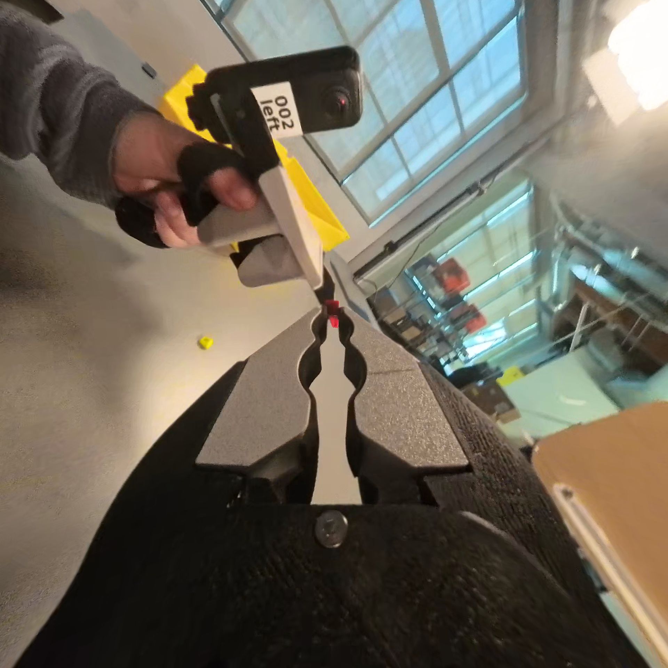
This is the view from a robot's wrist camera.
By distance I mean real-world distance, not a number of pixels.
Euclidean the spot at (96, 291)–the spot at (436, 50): 354.8 centimetres.
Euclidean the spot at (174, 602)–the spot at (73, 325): 18.1 centimetres.
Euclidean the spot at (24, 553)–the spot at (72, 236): 18.7 centimetres.
